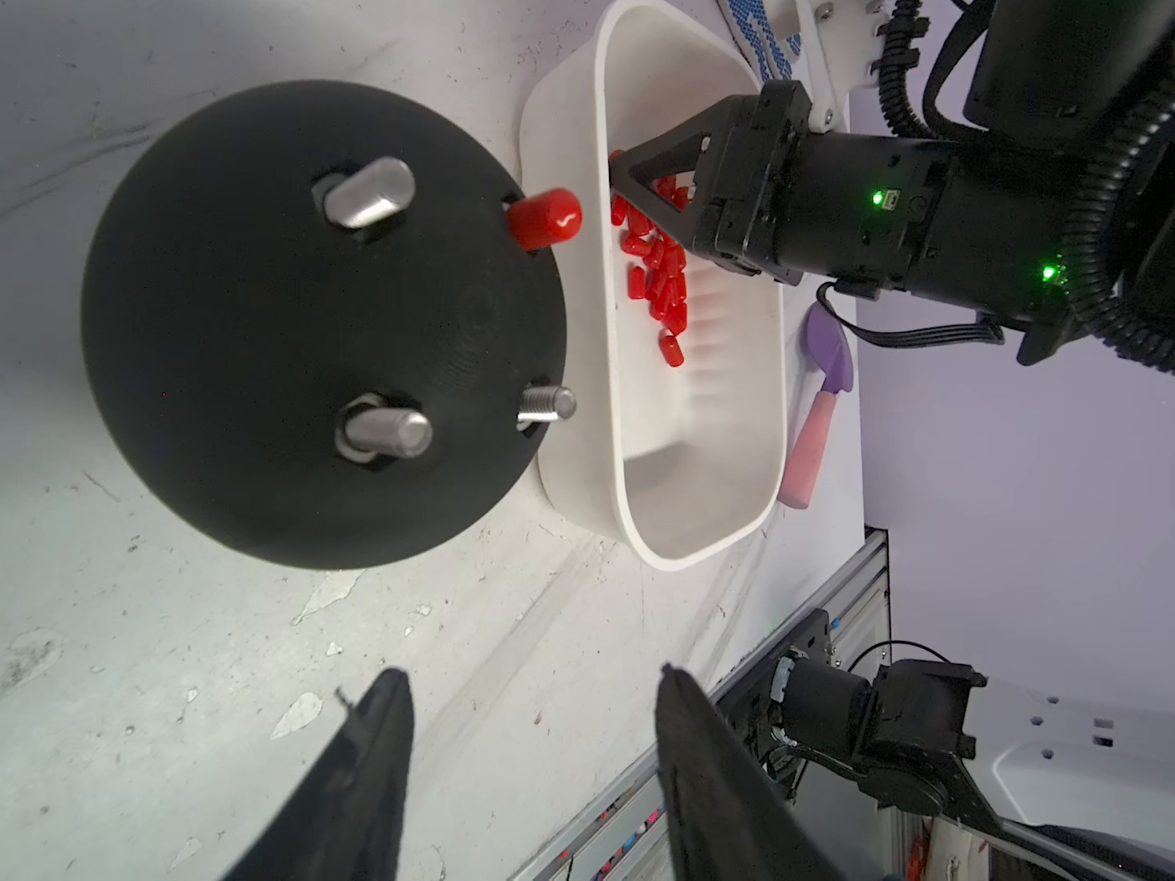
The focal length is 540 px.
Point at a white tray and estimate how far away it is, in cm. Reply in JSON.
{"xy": [664, 464], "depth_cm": 35.0}
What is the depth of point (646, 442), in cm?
34.3
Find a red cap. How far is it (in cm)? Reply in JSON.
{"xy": [542, 218], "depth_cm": 11.9}
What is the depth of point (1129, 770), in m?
0.278
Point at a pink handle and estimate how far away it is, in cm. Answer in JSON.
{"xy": [803, 467], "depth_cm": 46.4}
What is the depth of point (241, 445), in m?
0.101
